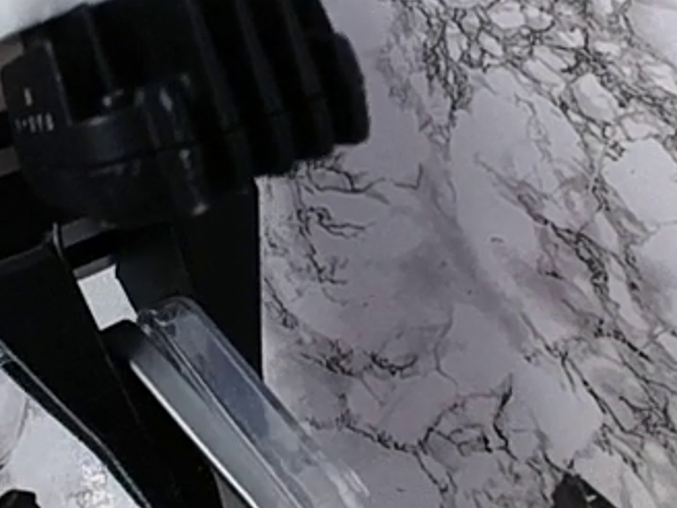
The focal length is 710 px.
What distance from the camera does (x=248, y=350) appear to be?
6.02 inches

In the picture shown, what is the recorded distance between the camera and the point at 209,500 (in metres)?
0.145

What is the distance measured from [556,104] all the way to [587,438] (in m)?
0.192

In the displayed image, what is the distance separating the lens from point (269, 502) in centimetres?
12.0

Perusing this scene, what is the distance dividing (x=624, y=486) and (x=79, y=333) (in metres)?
0.208

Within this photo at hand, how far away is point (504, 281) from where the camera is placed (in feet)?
1.015

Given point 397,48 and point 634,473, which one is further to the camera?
point 397,48

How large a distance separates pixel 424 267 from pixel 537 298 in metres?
0.053

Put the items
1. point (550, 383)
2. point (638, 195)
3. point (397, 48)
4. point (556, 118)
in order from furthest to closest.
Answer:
point (397, 48) > point (556, 118) > point (638, 195) > point (550, 383)

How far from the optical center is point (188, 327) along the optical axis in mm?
134

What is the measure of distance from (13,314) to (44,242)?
1.5 centimetres

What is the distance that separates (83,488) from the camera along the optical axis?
0.896ft

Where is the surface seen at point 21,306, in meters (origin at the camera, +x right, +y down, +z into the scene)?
(-0.058, 0.011, 0.122)

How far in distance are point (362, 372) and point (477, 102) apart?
0.567ft

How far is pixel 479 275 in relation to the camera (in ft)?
1.027

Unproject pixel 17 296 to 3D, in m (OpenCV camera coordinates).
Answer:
(-0.058, 0.009, 0.121)

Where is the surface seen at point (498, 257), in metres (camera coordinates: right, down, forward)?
(0.072, 0.002, 0.318)

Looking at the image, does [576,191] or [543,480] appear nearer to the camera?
[543,480]

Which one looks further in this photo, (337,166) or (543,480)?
(337,166)

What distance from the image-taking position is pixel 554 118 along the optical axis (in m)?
0.367

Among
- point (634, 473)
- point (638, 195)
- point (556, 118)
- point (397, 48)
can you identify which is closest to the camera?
point (634, 473)

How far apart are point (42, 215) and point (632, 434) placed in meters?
0.228

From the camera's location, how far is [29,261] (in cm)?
12.2
